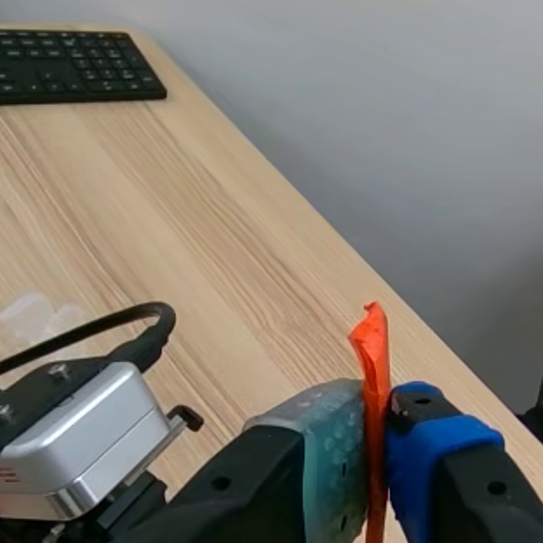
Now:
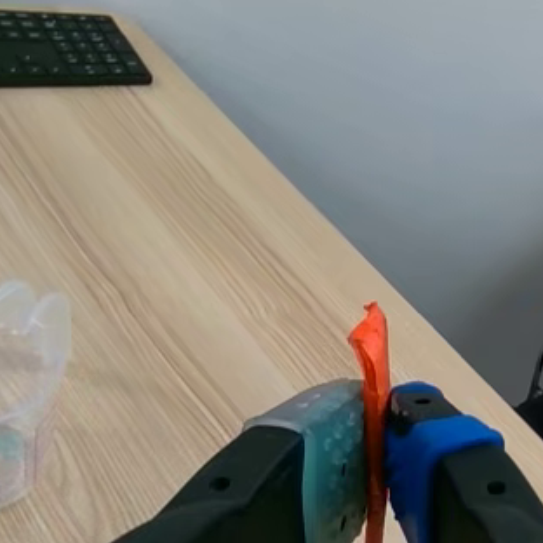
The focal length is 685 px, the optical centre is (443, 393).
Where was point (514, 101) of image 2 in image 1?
[521, 112]
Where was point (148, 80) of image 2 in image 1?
[163, 95]
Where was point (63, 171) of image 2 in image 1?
[80, 185]
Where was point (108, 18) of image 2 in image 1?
[125, 35]
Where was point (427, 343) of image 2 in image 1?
[431, 351]
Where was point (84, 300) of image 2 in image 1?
[99, 309]
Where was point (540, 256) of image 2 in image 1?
out of view
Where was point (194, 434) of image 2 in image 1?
[201, 437]
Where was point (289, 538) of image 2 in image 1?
on the gripper
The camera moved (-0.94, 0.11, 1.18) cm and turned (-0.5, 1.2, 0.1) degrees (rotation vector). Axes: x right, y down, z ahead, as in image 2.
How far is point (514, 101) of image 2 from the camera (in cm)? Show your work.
Match in image 1: (521, 112)
Lens distortion: small
With the camera's turn undone = (521, 112) rotated by (0.5, -1.2, -0.1) degrees = (506, 105)
Disparity in x = 506 - 514 = -8 px, too small to triangulate
Depth by eye ≈ 84.8 cm
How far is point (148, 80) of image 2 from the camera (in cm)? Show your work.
Match in image 1: (163, 95)
Lens distortion: small
With the camera's turn undone = (163, 95) rotated by (0.5, -1.2, -0.1) degrees = (144, 86)
Disparity in y = 86 - 80 = 6 px, too small to triangulate
Depth by eye ≈ 70.7 cm
